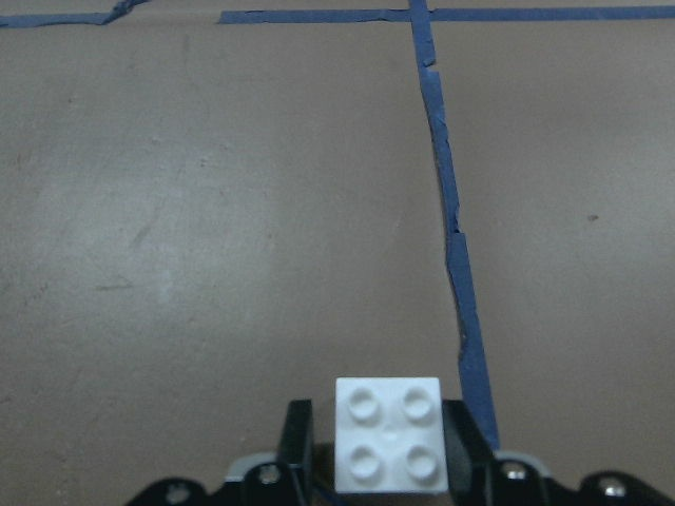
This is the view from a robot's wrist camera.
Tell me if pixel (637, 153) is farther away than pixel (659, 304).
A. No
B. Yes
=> B
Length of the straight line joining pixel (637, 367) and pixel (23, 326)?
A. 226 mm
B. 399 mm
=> A
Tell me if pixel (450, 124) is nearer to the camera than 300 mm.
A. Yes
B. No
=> A
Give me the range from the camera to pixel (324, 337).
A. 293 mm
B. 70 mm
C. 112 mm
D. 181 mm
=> D
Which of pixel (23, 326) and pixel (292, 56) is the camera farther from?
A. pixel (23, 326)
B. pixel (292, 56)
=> B
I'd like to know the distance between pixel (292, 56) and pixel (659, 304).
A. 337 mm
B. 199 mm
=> B
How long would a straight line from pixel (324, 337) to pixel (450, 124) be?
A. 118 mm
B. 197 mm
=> A
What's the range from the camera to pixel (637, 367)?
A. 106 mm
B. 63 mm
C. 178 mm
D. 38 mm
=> C
